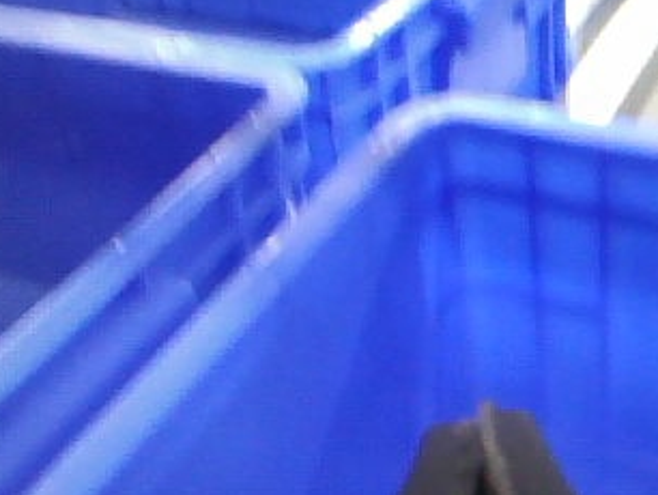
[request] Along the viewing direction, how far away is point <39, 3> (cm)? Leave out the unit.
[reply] 85.1
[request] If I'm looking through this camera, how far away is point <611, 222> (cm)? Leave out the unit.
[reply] 38.7
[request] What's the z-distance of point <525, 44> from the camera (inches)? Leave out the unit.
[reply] 25.1
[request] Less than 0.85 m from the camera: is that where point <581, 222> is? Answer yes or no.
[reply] Yes
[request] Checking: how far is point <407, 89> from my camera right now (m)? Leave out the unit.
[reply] 0.509
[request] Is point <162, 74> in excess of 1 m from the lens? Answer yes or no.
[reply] No
